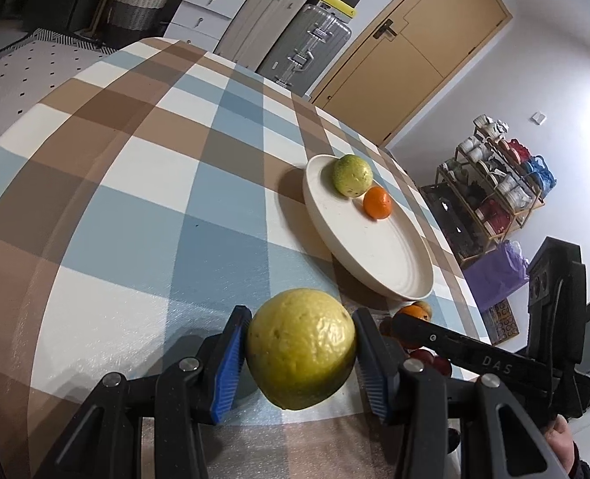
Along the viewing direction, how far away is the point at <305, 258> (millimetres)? About 265mm.
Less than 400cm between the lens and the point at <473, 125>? Yep.
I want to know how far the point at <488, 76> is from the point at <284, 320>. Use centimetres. Close to 347.3cm.
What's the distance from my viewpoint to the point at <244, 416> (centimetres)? About 13.9cm.
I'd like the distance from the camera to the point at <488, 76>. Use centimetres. Somewhere near 202.5cm.
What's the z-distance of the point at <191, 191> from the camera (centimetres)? 22.9cm or so.
